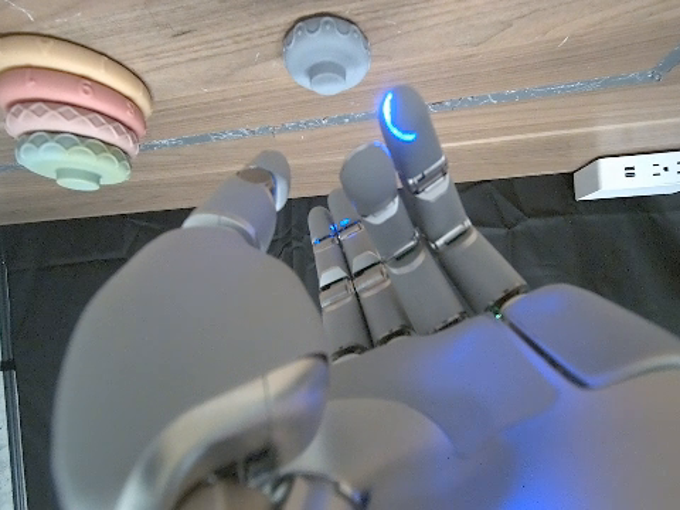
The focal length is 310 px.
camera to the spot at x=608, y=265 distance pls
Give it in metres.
In camera coordinates, the spot at x=608, y=265 has a depth of 0.487 metres.

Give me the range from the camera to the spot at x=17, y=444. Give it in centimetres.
Seen from the camera, the spot at x=17, y=444 lies at a depth of 81.9 centimetres.

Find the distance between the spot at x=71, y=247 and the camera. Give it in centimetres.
From the lens, the spot at x=71, y=247 is about 76.3 centimetres away.

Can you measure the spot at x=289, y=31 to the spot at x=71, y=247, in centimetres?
A straight line from the spot at x=289, y=31 to the spot at x=71, y=247 would be 81.5 centimetres long.

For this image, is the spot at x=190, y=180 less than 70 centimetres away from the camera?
yes

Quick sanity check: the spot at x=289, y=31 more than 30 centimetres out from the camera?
no

